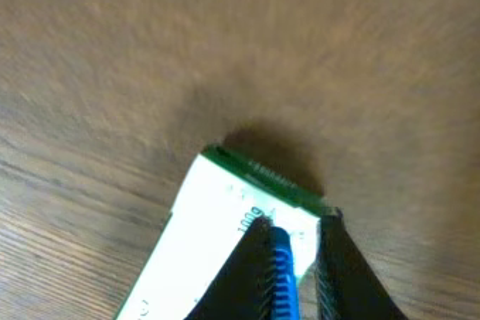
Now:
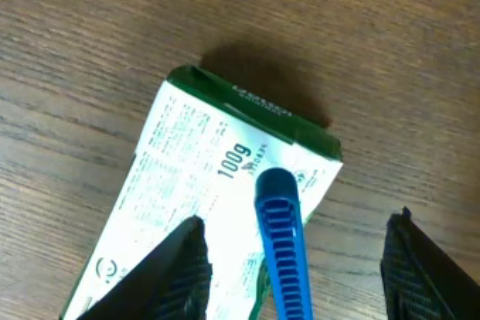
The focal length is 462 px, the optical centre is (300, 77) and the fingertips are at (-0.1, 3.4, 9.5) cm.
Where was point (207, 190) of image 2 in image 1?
[227, 244]
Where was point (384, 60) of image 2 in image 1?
[368, 145]
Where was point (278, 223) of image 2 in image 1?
[279, 270]
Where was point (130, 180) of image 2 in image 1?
[165, 236]
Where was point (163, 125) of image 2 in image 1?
[195, 190]
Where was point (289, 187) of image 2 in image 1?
[284, 240]
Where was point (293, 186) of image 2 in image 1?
[287, 240]
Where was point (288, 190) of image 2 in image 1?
[284, 243]
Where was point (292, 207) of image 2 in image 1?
[287, 257]
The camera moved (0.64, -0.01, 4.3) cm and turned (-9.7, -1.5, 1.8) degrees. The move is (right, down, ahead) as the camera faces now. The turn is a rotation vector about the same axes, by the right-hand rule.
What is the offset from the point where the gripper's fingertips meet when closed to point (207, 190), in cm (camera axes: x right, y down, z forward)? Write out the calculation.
In image 1: (227, 244)
Lens distortion: small
Without the rotation = (227, 244) rotated by (9.7, 1.5, -1.8) degrees = (246, 161)
Shift in x = 246 - 207 = 39 px
Pixels from centre = 246 - 300 = -54 px
Depth = (focal length · move right - pixels from centre · move ahead) / shift = (462 · 0.64 - (-54) · 4.3) / 39 = (295.68 - (-232.2)) / 39 = 527.88 / 39 = 13.5 cm
Right of the camera = (x - centre x) · depth / focal length = (207 - 300) · 13.5 / 462 = -2.7 cm
Down from the camera = (y - centre y) · depth / focal length = (190 - 77) · 13.5 / 462 = 3.3 cm
From the fingertips = (right, down, depth) - fingertips = (-2.7, 3.3, 13.5) - (-0.1, 3.4, 9.5) = (-2.6, -0.1, 4.0) cm
Would closing now pinch that exact spot? no
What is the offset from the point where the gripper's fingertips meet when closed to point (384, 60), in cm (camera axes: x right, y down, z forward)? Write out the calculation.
In image 1: (368, 145)
Lens distortion: small
Without the rotation = (368, 145) rotated by (9.7, 1.5, -1.8) degrees = (381, 64)
Shift in y = 64 - 60 = 4 px, too small to triangulate
Estimated depth ≈ 15.1 cm
Right of the camera = (x - centre x) · depth / focal length = (384 - 300) · 15.1 / 462 = 2.7 cm
Down from the camera = (y - centre y) · depth / focal length = (60 - 77) · 15.1 / 462 = -0.6 cm
From the fingertips = (right, down, depth) - fingertips = (2.7, -0.6, 15.1) - (-0.1, 3.4, 9.5) = (2.8, -4.0, 5.6) cm
Would closing now pinch that exact spot? no
